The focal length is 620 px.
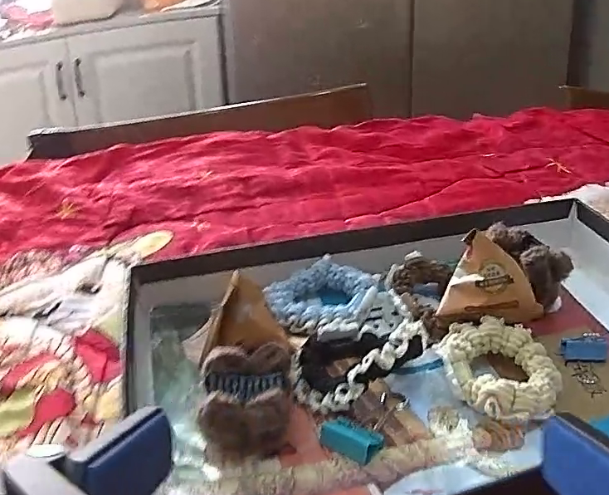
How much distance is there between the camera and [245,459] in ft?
0.89

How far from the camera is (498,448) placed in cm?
26.7

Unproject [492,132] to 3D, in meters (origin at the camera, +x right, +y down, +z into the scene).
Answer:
(0.208, -0.130, 0.662)

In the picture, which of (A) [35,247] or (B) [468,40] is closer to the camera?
(A) [35,247]

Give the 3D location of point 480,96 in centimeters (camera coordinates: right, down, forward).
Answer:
(46.0, -40.2, 155.4)

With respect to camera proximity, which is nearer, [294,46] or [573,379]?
[573,379]

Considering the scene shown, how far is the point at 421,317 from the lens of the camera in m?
0.34

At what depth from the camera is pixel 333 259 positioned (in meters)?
0.40

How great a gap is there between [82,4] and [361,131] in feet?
4.63

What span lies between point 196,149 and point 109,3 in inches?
53.84

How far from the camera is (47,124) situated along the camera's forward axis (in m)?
1.75

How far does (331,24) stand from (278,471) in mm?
1321

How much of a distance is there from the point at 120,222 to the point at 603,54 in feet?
4.77

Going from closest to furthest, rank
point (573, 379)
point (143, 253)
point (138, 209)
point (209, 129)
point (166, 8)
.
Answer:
point (573, 379) → point (143, 253) → point (138, 209) → point (209, 129) → point (166, 8)

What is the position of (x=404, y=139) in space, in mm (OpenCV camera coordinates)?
(104, -114, 639)

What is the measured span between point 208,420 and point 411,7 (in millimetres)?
1380

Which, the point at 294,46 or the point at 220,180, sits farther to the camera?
the point at 294,46

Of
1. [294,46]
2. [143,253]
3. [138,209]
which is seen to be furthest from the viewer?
[294,46]

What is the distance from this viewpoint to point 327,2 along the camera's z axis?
1.40 meters

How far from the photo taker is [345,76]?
148.5 centimetres

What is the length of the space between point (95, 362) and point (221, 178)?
0.25 meters

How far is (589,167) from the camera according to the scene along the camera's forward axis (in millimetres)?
567

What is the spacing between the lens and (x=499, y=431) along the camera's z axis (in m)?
0.28
